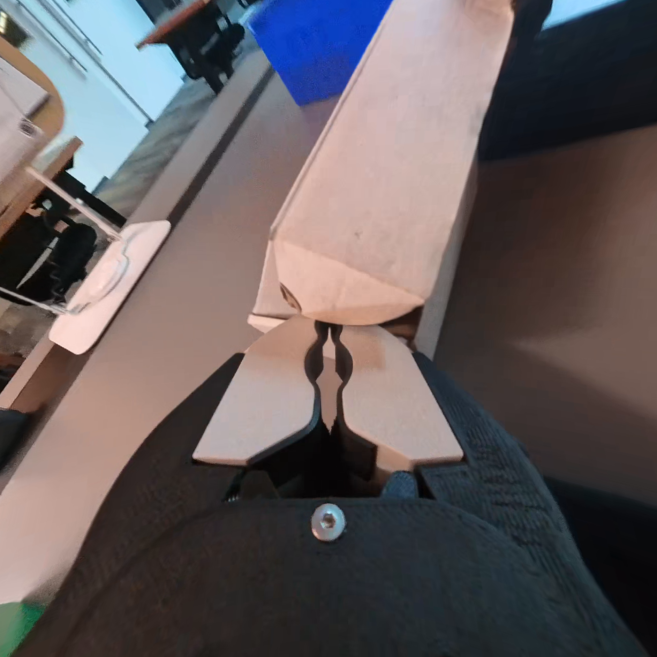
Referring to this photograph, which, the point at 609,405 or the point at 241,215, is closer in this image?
the point at 609,405

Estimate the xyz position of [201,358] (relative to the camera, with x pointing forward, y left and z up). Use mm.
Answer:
(265, 119, -28)

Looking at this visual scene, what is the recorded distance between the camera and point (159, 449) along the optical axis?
0.066 meters

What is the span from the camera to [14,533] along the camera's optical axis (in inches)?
10.69

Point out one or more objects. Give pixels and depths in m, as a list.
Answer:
- blue bin (315, 41): 0.328 m
- white mailer box (387, 168): 0.095 m
- black padded mat (575, 85): 0.187 m

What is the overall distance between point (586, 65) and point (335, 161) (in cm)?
23.3

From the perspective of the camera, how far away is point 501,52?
4.61 inches

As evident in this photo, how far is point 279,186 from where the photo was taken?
0.343 meters

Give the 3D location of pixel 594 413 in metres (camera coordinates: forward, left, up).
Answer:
(0.126, -0.121, -0.038)

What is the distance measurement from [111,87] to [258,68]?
4.792 metres

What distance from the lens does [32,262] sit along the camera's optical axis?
132.8 centimetres

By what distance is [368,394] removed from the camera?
0.261 feet

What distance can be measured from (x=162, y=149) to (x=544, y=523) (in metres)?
4.405

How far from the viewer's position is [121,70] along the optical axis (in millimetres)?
3706

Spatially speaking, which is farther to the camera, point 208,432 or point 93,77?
point 93,77

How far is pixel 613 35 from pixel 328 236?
0.922ft

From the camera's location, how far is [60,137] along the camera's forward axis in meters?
3.341

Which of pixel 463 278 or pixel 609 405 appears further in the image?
pixel 463 278
